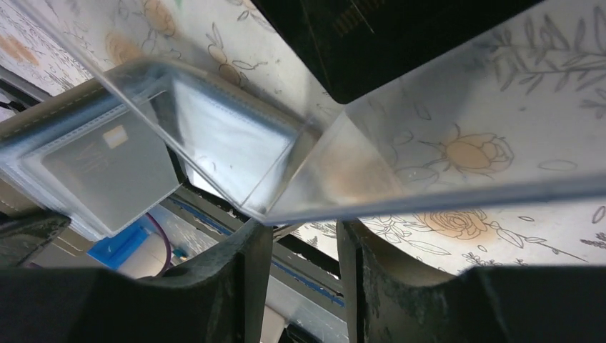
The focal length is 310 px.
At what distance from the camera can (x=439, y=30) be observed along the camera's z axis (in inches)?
2.92

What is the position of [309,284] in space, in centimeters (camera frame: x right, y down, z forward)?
(0.4, 11.3, 31.8)

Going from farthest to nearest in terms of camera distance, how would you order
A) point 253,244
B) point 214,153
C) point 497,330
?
point 214,153
point 253,244
point 497,330

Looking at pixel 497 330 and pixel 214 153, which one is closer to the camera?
pixel 497 330

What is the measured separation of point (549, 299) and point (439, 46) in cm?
6.5

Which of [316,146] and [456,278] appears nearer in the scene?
[456,278]

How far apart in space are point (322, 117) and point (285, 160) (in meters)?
0.031

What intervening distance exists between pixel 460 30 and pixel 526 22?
13 millimetres

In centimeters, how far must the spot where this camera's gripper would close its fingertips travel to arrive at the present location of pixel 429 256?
7.1

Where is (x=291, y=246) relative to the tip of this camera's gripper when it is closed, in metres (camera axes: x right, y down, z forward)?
(-0.012, 0.044, 0.122)

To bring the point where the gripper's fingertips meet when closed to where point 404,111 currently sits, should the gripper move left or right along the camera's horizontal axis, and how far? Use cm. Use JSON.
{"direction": "right", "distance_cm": 3.4}

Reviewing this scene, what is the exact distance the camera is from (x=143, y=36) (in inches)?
5.95

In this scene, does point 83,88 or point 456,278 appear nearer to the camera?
point 456,278

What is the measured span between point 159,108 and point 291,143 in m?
0.063

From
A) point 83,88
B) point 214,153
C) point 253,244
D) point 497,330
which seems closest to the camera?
point 497,330

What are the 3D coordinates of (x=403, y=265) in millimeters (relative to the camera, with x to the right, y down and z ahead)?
(25, 23, 79)

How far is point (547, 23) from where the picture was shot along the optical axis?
6.6cm

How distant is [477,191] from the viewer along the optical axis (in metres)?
0.110

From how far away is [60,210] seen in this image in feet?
0.457

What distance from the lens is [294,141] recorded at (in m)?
0.138

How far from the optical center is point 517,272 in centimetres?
3.4

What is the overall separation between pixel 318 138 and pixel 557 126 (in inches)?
3.22

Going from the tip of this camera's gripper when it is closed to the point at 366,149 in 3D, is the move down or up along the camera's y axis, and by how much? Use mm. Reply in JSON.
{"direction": "up", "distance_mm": 29}

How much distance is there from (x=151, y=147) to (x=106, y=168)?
0.91 inches

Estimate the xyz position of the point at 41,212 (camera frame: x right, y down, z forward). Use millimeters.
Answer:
(-118, 17, 136)

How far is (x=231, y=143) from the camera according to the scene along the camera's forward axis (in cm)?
14.9

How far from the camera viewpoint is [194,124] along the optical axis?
0.487 feet
